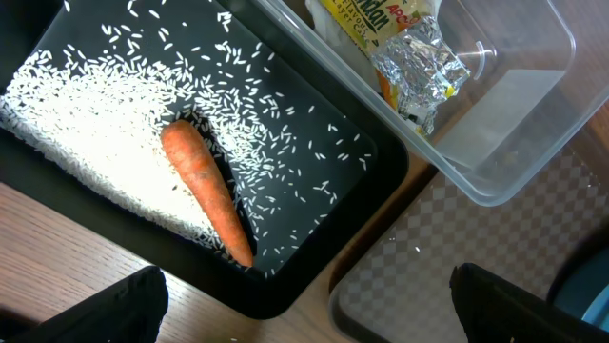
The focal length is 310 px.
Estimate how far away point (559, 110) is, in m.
0.20
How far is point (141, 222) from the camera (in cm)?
25.0
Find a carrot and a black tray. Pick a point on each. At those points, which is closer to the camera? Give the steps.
Carrot: at (185, 147), depth ≈ 21.9 cm
Black tray: at (261, 298), depth ≈ 27.6 cm
Comparison: 21.9 < 27.6
Closer to the camera: carrot
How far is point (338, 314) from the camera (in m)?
0.31
